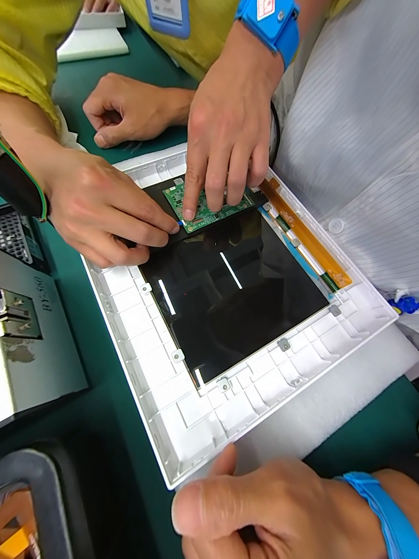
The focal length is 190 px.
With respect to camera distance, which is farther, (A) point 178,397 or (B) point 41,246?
(B) point 41,246

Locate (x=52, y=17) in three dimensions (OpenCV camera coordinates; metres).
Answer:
(-0.214, -0.356, 0.256)

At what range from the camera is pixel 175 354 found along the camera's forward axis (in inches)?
6.94

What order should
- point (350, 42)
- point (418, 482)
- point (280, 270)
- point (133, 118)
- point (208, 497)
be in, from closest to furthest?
point (208, 497)
point (418, 482)
point (350, 42)
point (133, 118)
point (280, 270)

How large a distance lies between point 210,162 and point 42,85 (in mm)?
306

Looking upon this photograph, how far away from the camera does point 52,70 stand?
0.945ft

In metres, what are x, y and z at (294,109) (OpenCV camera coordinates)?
(0.096, -0.194, 0.215)

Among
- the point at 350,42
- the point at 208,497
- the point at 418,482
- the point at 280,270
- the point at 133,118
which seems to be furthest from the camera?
the point at 280,270

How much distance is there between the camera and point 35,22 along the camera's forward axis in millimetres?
238

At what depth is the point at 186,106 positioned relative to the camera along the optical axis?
0.869 ft

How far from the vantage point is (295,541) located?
0.097 meters

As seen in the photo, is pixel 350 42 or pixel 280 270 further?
pixel 280 270

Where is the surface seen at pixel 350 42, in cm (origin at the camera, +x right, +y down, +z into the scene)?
(13.2, -22.1, 17.6)

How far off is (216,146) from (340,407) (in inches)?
10.38

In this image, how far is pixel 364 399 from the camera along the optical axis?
0.178 m

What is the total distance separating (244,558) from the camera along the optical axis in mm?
92

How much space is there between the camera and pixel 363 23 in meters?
0.166

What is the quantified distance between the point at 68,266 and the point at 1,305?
9.6cm

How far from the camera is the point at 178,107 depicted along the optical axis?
0.863 feet

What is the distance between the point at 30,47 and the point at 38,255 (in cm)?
29.3

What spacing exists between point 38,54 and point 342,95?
15.70 inches

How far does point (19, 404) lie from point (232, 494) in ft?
0.412
